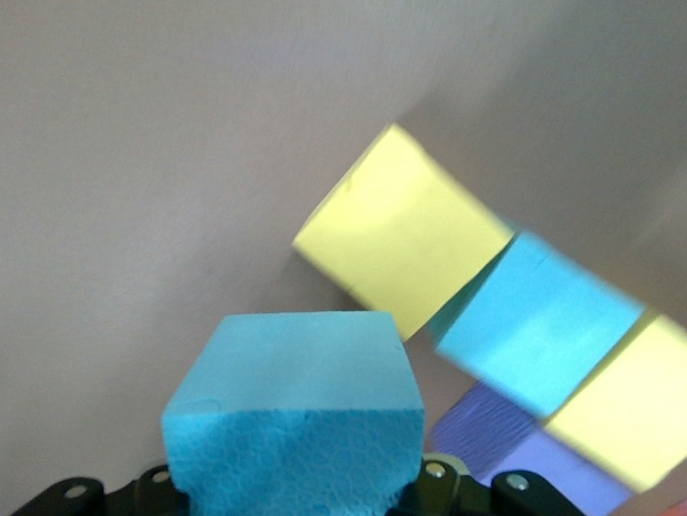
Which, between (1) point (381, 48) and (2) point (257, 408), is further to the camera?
(1) point (381, 48)

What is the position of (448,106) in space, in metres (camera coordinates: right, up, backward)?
(0.051, 0.073, -0.215)

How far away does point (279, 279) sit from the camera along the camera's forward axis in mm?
243

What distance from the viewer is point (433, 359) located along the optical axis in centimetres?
25.2

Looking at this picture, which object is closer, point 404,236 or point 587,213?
point 404,236

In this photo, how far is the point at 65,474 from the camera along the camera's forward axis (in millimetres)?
288

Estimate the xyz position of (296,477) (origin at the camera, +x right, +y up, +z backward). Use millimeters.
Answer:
(-11, -51, -101)

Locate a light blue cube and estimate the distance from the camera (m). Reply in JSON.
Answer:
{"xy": [292, 428], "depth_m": 0.098}

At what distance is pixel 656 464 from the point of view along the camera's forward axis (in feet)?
0.63

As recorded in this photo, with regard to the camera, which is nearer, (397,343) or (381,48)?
(397,343)

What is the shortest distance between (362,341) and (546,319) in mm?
88

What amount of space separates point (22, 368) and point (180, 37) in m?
0.22

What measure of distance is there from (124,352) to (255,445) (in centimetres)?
19.7

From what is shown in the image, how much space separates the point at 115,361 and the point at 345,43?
221 millimetres

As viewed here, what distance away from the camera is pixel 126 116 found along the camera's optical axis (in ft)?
0.73

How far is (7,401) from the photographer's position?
0.27 metres

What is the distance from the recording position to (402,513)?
3.48 inches

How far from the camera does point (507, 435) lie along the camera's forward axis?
20.6 centimetres
